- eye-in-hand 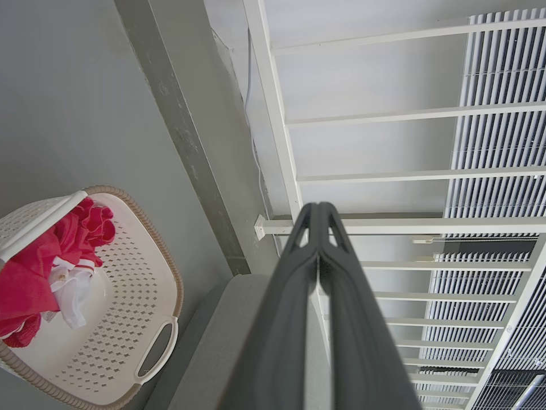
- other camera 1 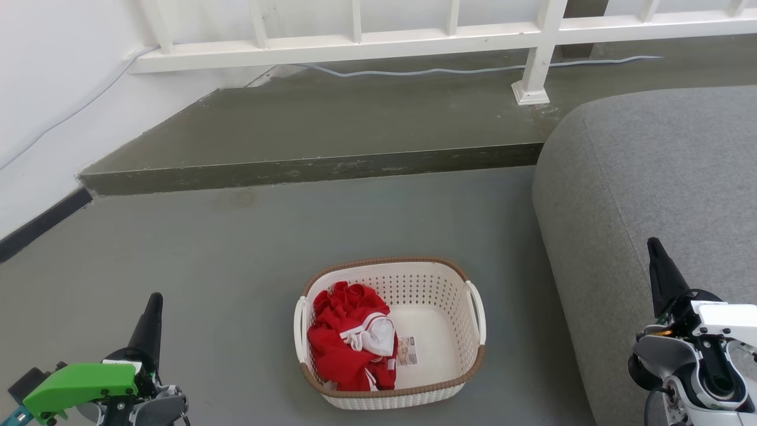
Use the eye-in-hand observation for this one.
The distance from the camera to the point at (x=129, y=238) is 48.6 centimetres.
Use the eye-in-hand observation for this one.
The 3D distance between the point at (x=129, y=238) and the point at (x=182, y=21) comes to 50.8 centimetres.
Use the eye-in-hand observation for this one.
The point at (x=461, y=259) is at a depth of 98.8 centimetres.
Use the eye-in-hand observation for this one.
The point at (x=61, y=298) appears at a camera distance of 36.4 centimetres.
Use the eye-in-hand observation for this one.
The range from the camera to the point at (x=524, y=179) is 73.5 centimetres.
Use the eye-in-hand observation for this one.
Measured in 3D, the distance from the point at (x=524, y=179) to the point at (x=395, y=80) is 49.7 centimetres.
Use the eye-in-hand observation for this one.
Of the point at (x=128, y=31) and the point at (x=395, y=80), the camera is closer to the point at (x=128, y=31).
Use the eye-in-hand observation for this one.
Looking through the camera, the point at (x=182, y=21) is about 64.9 centimetres away.
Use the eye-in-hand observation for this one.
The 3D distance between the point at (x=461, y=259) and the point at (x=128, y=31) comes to 123.6 centimetres.
